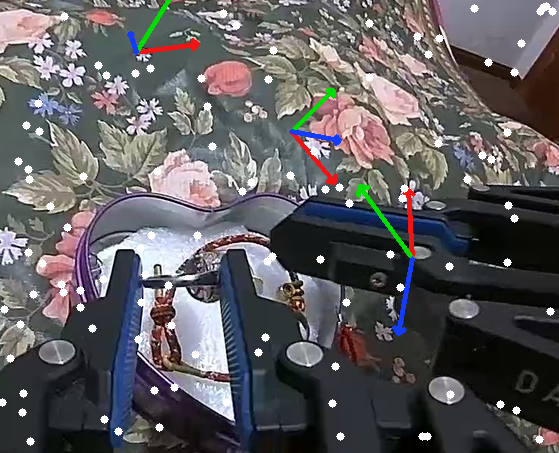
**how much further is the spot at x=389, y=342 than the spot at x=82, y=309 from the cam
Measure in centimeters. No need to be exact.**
13cm

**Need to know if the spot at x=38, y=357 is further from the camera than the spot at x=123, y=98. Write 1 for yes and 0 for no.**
0

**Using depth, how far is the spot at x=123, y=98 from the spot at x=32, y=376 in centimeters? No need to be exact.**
19cm

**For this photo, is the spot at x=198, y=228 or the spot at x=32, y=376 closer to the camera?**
the spot at x=32, y=376

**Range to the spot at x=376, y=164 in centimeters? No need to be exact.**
26cm

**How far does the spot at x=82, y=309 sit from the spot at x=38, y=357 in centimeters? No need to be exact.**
2cm

